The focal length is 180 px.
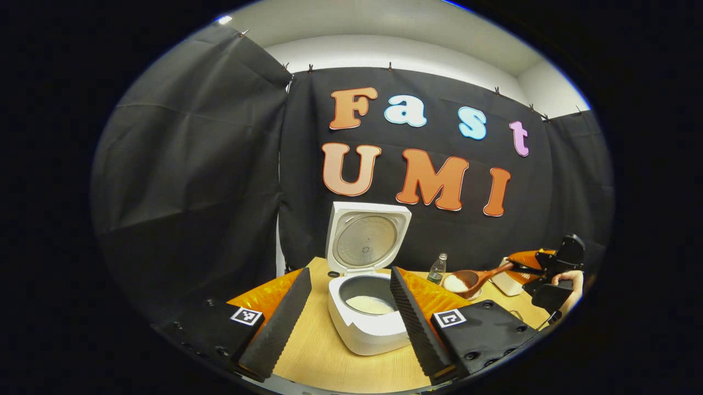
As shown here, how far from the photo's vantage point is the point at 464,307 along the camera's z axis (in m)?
0.06

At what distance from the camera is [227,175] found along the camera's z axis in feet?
2.06

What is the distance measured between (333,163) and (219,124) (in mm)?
623

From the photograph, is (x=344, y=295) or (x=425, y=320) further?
(x=344, y=295)

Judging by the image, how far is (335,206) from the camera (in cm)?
41.6

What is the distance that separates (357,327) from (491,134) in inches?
45.83

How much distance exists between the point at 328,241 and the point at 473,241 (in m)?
0.84

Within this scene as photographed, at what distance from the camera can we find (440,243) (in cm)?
83.4

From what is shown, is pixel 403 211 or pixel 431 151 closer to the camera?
pixel 403 211

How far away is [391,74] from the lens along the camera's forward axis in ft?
2.60

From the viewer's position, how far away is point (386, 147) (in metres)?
0.85

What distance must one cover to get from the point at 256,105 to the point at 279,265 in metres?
1.14

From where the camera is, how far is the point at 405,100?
803mm

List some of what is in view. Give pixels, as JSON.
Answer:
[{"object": "clear plastic bottle", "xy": [438, 269]}, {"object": "brown wooden spoon", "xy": [472, 280]}, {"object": "pale wooden table", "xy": [329, 357]}]

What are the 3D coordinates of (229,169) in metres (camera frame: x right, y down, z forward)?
(-0.541, -0.150, 0.634)

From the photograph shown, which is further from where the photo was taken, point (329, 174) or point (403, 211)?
point (329, 174)

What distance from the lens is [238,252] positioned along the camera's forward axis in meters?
0.72

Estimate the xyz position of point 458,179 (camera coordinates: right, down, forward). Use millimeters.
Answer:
(557, -117, 784)
